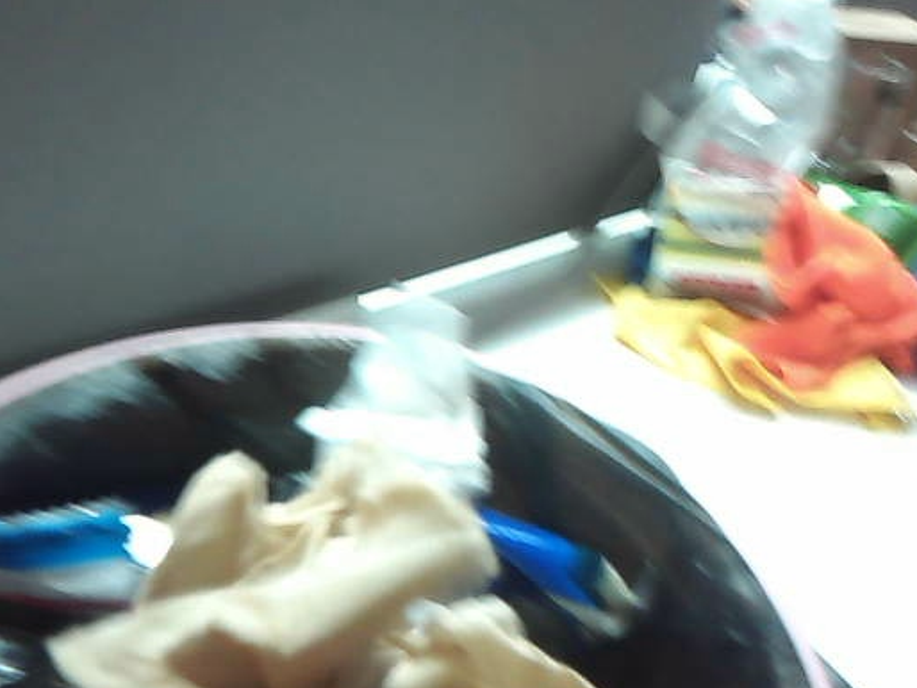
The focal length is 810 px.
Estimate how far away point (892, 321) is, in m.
0.695
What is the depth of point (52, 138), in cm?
49.2
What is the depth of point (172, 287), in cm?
60.3
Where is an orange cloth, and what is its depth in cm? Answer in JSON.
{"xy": [853, 302], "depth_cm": 68.5}
